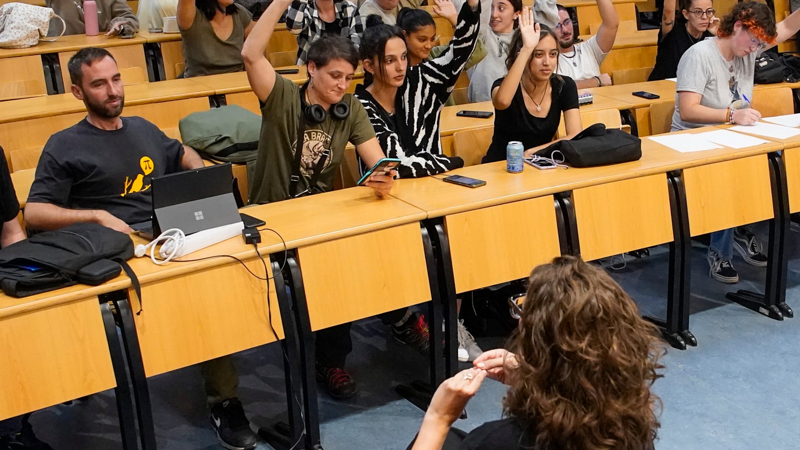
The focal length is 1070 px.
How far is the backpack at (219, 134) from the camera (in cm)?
448.0
